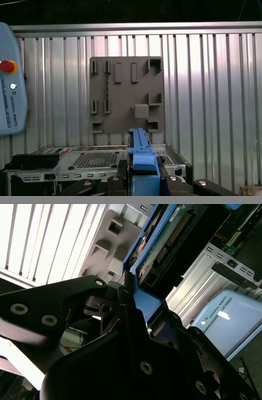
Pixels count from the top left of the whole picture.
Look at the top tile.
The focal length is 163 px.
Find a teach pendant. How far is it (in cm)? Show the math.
Position in the image: (10, 81)
Endpoints: (13, 33), (13, 134)
Span in the image = 134 - 33 = 101 px
True span ~ 26.4 cm
Distance from the camera = focal length * true span / span in the image = 163 * 26.4 / 101 = 42.6 cm
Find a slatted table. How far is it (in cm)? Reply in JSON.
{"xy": [213, 89], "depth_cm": 46.8}
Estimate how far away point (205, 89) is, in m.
0.47
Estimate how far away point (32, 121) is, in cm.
45.2
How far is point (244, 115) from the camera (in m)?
0.47
